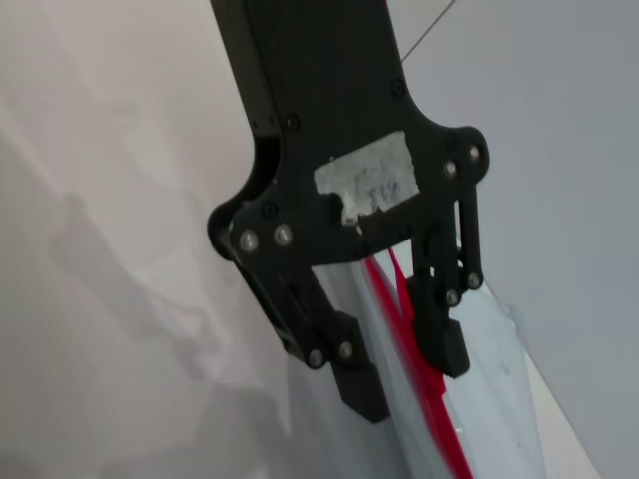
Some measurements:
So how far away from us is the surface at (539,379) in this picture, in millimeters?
About 468mm.

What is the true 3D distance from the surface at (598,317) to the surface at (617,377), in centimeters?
About 4.3cm.

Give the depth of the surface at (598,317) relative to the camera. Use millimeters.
About 436mm.

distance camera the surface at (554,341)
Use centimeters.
About 46.3cm.

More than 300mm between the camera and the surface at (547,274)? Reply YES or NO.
YES.

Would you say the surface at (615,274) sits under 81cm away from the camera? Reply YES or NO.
YES.

